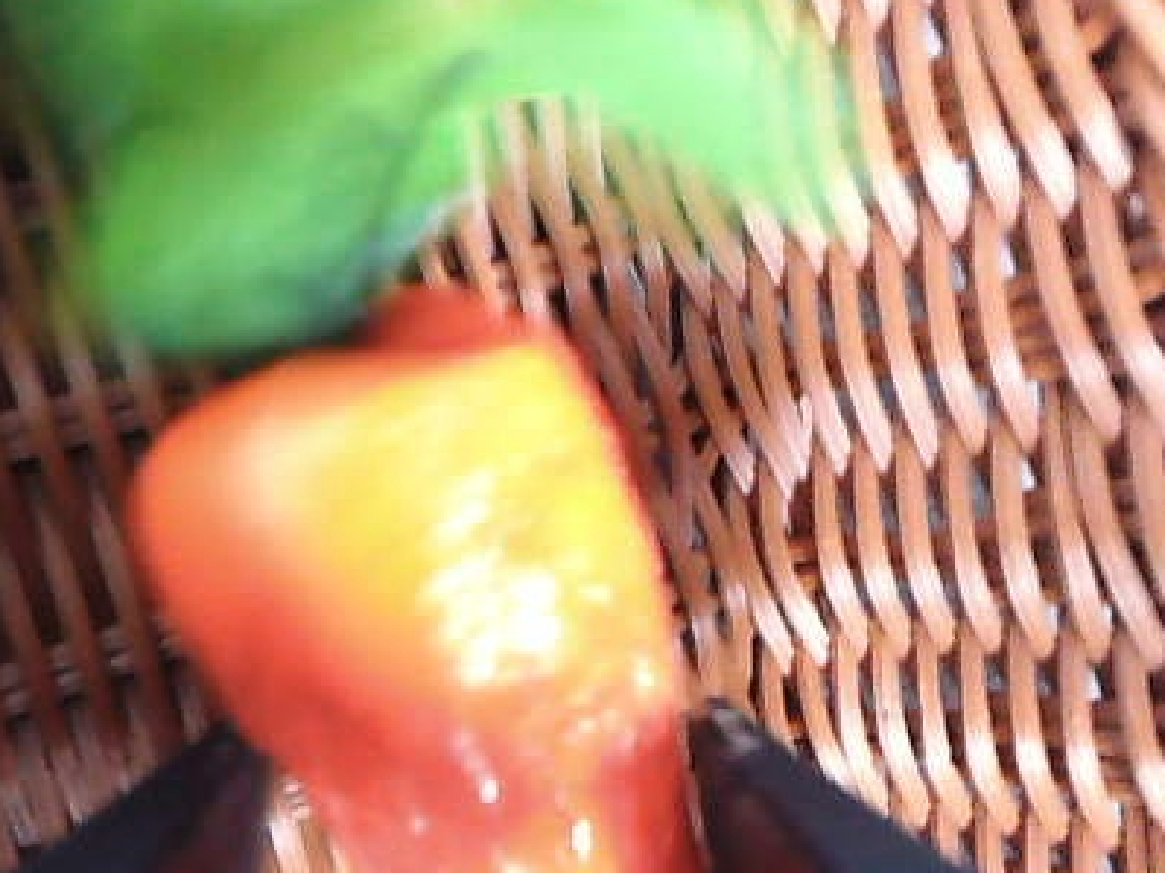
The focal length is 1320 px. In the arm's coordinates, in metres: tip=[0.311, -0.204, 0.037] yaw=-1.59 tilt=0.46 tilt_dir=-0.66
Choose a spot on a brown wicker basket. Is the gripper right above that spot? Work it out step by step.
Brown wicker basket: at (1008, 503)
Where the gripper would land: (482, 745)
Gap right in the picture ≈ 0.051 m
Gap up in the picture ≈ 0.023 m
Picture right, in the arm's axes = (cos(yaw), sin(yaw)) = (cos(-1.59), sin(-1.59)) = (-0.019, -1.000)
Picture up, in the arm's axes = (-sin(yaw), cos(yaw)) = (1.000, -0.019)
Move = gap right × picture right + gap up × picture up = 0.051 × (-0.019, -1.000) + 0.023 × (1.000, -0.019) = (0.022, -0.051) m
Target = tip + move = (0.311, -0.204) + (0.022, -0.051) = (0.333, -0.255) m
Distance to move = √(0.022² + (-0.051)²) = 0.056 m
Lined up (within 0.02 m)? 0.056 ≥ 0.02, so no
